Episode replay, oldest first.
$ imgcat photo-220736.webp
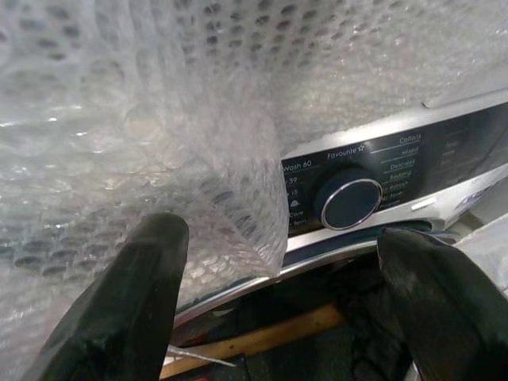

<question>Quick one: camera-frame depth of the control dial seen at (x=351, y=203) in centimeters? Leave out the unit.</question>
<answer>25.2</answer>
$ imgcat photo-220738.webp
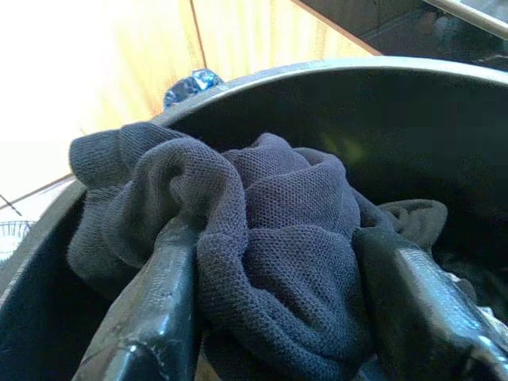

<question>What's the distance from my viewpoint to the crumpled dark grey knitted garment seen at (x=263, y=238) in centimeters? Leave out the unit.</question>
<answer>7.9</answer>
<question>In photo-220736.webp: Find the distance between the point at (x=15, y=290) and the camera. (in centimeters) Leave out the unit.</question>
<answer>10.6</answer>
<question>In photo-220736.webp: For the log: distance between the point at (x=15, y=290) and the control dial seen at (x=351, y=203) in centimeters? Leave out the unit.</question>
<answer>21.2</answer>
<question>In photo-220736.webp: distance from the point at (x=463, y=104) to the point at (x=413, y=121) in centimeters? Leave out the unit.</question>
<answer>4.3</answer>
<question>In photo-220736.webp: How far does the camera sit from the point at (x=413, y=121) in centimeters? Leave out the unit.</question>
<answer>22.7</answer>
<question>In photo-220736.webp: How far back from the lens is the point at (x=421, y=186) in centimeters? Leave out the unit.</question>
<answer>30.6</answer>
